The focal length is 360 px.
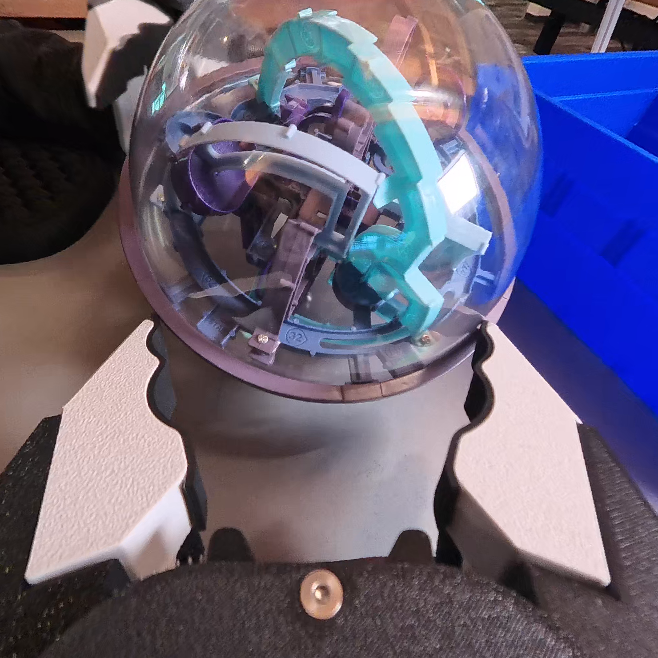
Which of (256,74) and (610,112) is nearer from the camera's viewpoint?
(256,74)

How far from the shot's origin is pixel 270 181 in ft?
0.347

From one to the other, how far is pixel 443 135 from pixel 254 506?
0.155m

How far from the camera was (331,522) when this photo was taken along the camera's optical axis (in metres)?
0.152

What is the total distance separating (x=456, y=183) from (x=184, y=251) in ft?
0.279

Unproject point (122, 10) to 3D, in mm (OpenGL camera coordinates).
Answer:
(-97, 148, -172)

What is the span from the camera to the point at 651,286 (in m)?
0.185

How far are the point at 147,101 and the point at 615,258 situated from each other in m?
0.229

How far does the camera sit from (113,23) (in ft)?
0.517

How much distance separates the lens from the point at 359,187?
9.8cm

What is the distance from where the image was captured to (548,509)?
64 mm

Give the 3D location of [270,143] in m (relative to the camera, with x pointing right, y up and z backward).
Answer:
(-0.016, 0.049, -0.098)

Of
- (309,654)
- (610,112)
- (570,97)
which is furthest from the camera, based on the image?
(610,112)

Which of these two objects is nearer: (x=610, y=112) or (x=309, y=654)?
(x=309, y=654)

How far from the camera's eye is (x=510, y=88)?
0.113m

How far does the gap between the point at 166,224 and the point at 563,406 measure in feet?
0.406

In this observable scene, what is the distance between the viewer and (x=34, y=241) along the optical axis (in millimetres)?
226

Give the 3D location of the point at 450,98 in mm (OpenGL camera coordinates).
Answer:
(34, 65, -106)

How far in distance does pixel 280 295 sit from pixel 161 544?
0.071 metres

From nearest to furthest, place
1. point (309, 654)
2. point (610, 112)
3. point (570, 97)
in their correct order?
point (309, 654) < point (570, 97) < point (610, 112)

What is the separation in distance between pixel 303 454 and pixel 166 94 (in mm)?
149

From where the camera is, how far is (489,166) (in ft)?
0.361
